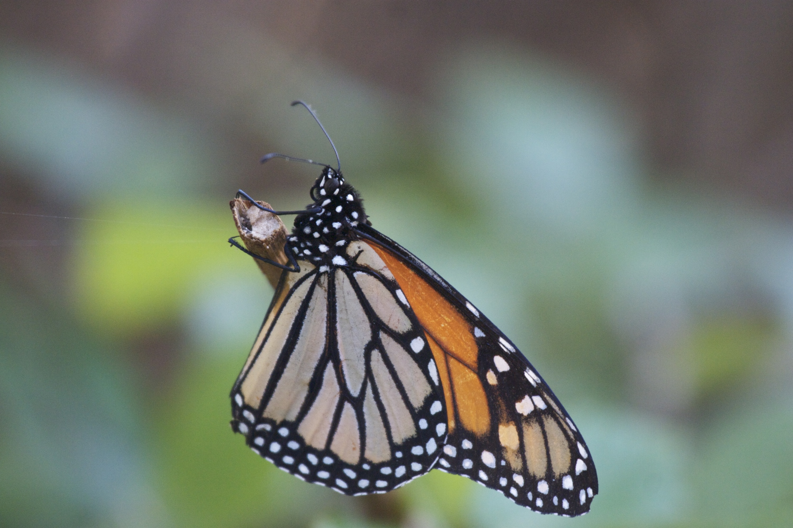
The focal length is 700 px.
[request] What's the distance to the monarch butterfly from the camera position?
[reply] 92 mm.
